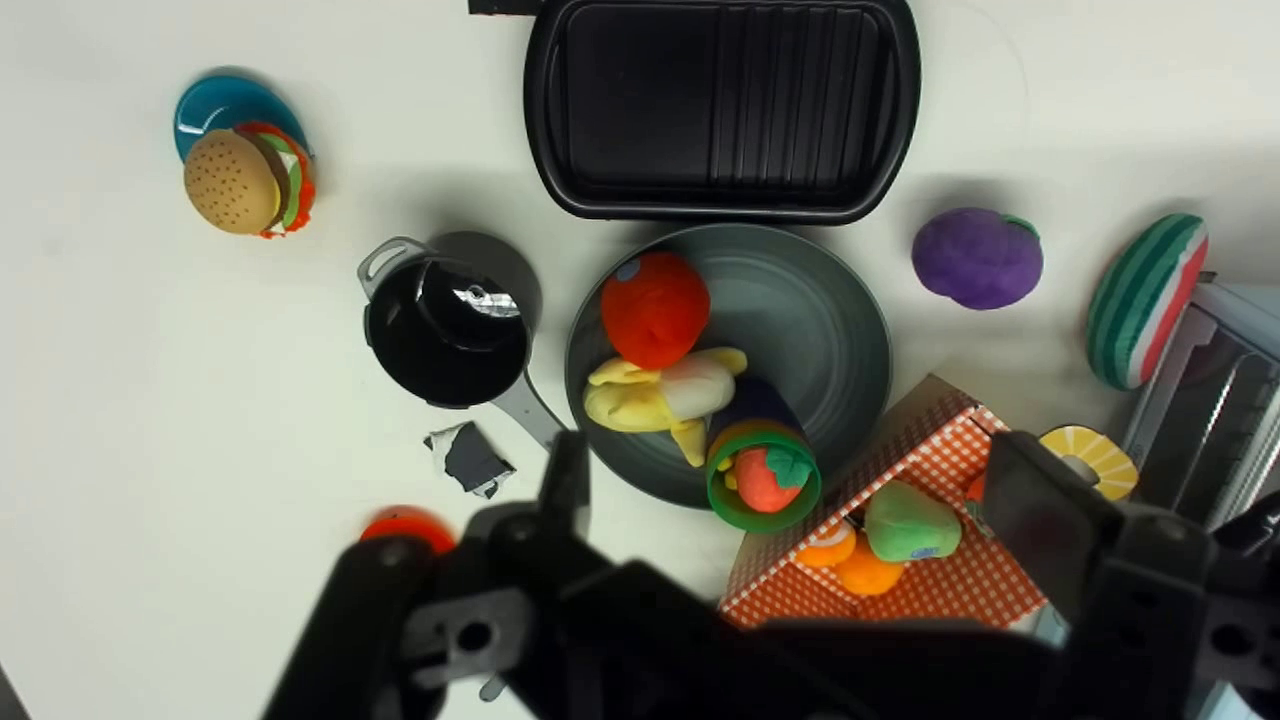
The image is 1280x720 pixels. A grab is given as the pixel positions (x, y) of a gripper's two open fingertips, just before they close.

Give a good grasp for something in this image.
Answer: [[908, 267], [1044, 241]]

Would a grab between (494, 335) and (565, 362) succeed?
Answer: Yes

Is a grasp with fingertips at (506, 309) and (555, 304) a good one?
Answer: Yes

